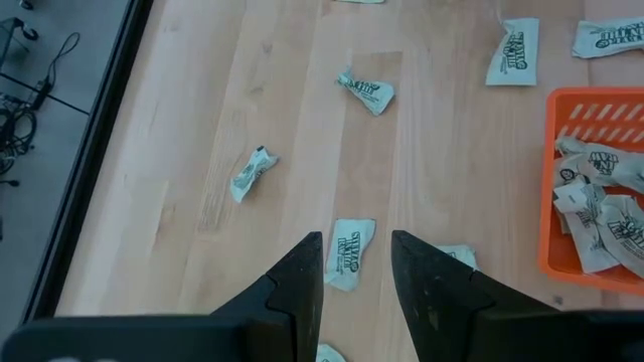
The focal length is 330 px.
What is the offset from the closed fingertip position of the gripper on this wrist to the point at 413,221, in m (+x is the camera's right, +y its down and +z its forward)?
(0.059, 0.011, 0.147)

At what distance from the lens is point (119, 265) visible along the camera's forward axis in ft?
1.121

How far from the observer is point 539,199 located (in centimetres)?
23.2

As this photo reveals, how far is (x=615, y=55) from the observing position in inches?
9.49

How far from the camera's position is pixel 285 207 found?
297 millimetres

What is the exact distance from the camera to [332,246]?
0.266 metres

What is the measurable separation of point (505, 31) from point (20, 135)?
8.863ft

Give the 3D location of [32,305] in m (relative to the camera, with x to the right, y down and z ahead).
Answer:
(-0.311, 0.129, 0.344)

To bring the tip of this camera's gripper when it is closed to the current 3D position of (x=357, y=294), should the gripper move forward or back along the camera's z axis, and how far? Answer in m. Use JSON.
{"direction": "forward", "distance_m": 0.146}

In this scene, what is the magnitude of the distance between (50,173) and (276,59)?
2.122 metres

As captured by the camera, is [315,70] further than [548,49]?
Yes

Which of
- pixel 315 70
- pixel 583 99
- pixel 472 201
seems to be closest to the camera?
pixel 583 99

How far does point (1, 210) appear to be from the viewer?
188.5 centimetres

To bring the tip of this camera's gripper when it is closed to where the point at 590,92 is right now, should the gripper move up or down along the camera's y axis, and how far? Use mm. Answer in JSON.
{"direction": "up", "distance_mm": 73}

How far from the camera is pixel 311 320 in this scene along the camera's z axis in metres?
0.078

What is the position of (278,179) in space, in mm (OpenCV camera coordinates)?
(-44, -4, 307)

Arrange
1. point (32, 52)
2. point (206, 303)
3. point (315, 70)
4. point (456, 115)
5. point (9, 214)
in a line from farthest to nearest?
1. point (32, 52)
2. point (9, 214)
3. point (315, 70)
4. point (206, 303)
5. point (456, 115)

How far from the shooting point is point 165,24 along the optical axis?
1.398 ft

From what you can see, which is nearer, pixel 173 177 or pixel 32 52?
pixel 173 177

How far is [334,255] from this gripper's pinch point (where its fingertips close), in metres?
0.153

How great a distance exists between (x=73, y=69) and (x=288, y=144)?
2.427 m

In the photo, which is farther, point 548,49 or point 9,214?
point 9,214

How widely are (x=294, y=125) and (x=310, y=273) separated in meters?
0.255

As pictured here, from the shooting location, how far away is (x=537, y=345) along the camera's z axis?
0.044 metres

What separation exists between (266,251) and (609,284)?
0.769 feet

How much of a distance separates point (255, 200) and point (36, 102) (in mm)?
2563

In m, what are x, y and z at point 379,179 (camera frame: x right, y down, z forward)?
(0.046, -0.004, 0.275)
